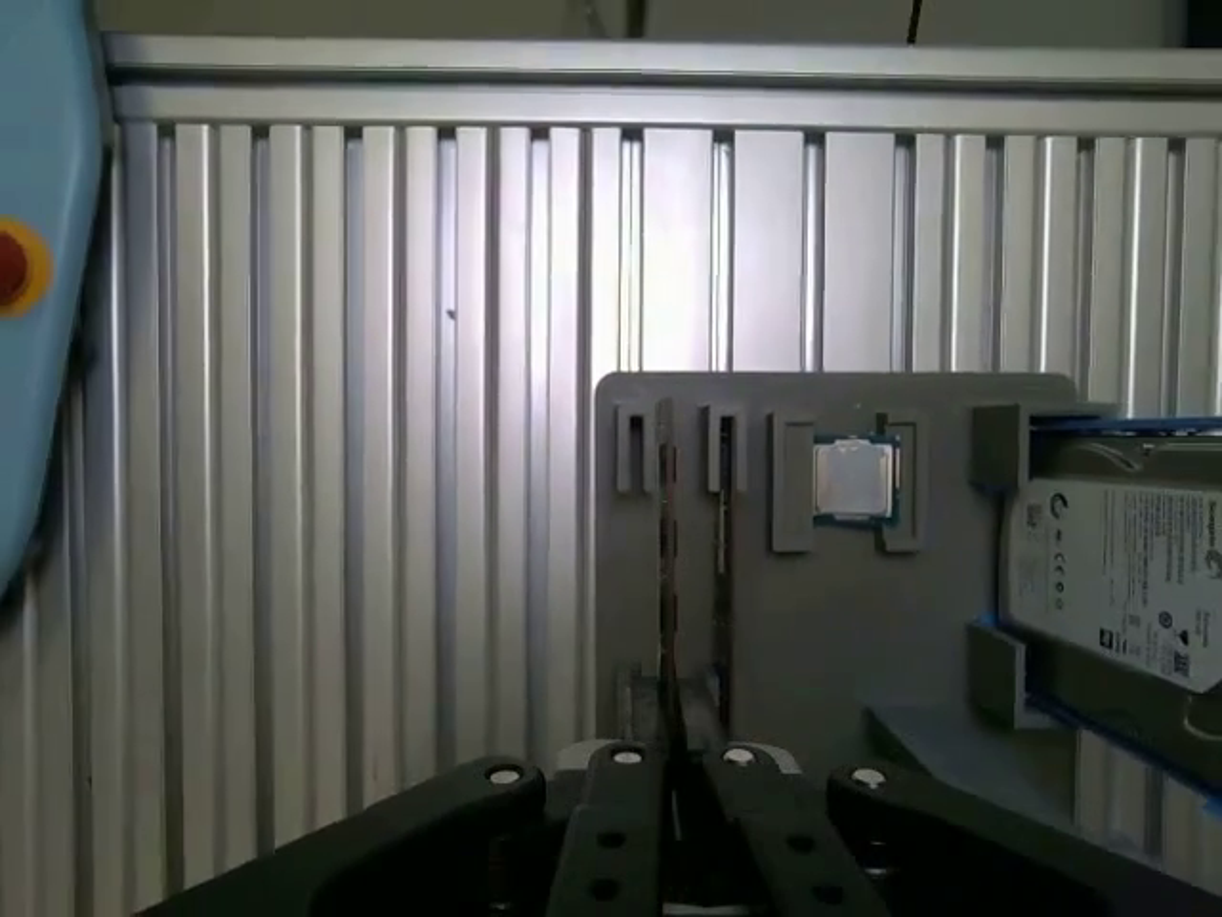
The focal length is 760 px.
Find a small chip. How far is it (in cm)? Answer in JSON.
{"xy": [854, 467], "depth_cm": 31.0}
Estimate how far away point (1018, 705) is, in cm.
28.4
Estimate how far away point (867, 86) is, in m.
0.321
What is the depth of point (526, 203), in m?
0.321
